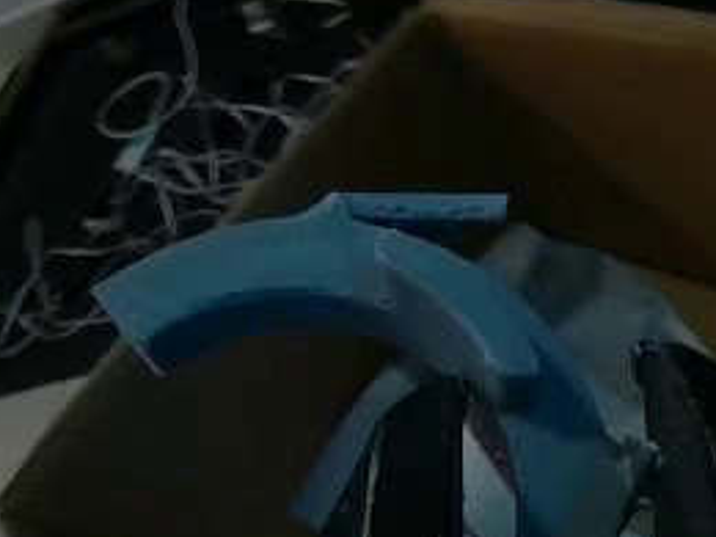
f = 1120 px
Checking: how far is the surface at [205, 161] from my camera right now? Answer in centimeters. 159 centimeters.
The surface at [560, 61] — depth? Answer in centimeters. 44 centimeters.
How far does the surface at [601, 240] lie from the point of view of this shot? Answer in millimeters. 548 millimeters.
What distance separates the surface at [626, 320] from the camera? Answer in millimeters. 491 millimeters.
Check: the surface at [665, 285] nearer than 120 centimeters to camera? Yes.
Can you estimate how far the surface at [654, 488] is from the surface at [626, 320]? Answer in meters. 0.41 meters.
